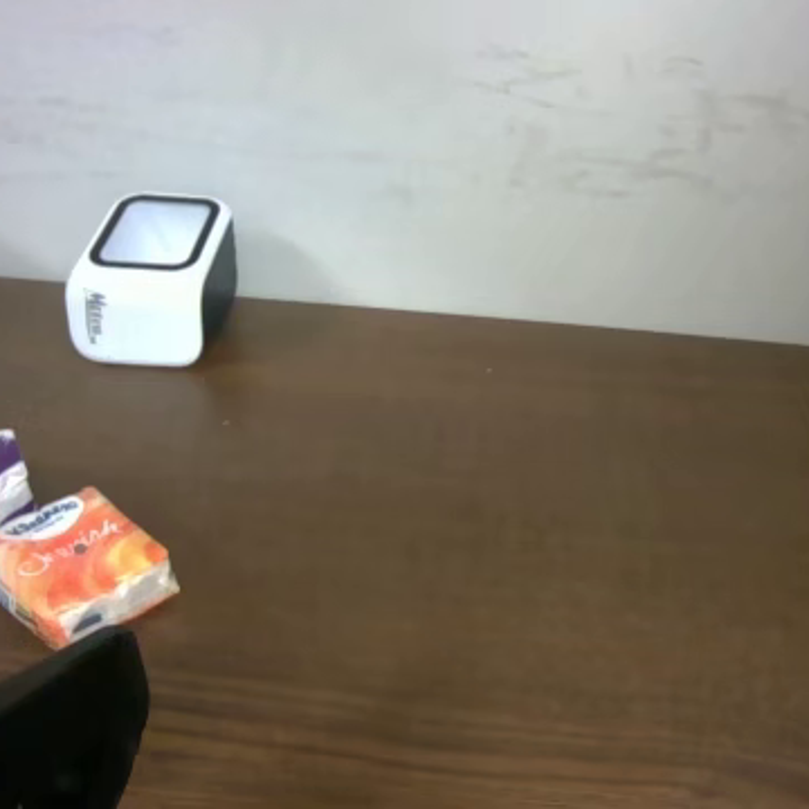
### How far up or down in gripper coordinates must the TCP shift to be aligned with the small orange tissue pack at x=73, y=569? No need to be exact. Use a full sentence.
The up/down offset of the small orange tissue pack at x=73, y=569 from the tool axis, in the tool frame, is 11cm down.

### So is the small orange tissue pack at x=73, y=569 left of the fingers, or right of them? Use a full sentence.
With respect to the fingers, the small orange tissue pack at x=73, y=569 is located on the left.

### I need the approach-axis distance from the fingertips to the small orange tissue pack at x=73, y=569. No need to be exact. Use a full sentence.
The fingertips would draw level with the small orange tissue pack at x=73, y=569 after a forward move of 17cm.

